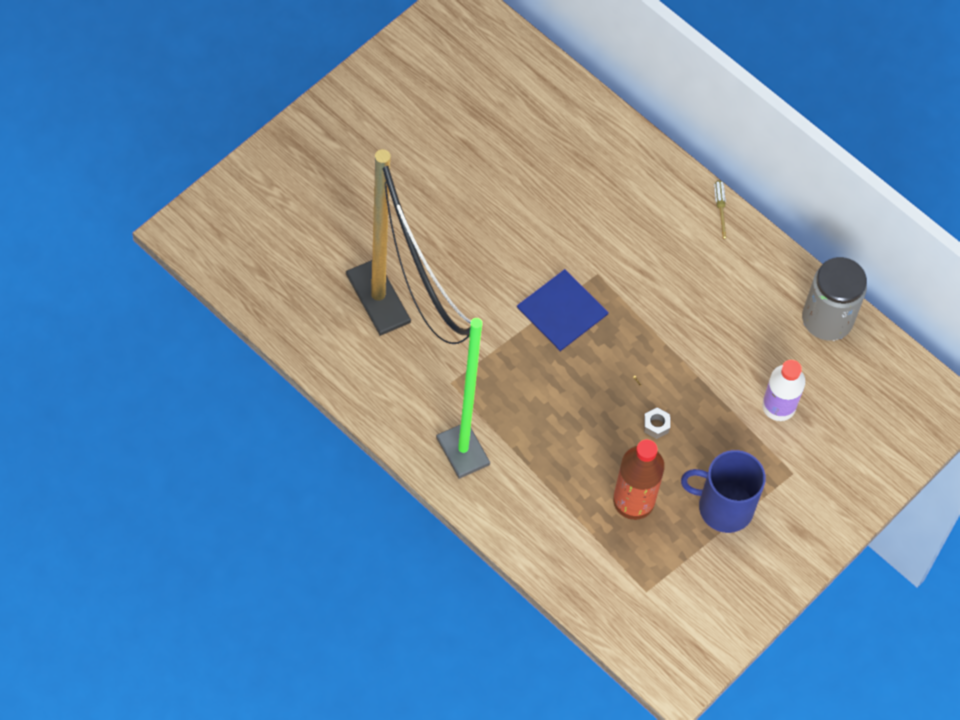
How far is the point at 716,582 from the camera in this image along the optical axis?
3876mm

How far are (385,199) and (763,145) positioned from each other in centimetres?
70.1

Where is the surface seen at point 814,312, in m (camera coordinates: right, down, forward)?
(0.529, -0.075, 4.023)

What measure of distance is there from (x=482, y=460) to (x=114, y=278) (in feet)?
4.302

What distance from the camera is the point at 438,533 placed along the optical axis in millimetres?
4769

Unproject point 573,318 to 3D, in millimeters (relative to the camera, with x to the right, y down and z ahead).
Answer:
(150, -66, 4066)

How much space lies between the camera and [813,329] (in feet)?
13.324

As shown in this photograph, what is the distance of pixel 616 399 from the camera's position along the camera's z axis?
4010mm

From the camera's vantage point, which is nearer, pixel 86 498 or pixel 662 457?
pixel 662 457

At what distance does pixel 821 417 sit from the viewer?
4.014m

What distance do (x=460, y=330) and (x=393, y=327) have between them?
1.279 ft

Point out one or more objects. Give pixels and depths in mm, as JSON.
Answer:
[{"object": "bottle", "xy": [639, 481], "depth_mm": 3798}, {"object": "nut", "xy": [660, 417], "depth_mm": 3988}]

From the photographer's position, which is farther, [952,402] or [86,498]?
[86,498]

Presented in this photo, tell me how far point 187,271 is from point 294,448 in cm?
82.7

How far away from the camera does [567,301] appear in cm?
407.9

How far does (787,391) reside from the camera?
392.5 centimetres

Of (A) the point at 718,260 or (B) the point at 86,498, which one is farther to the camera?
(B) the point at 86,498

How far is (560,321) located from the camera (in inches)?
159.92
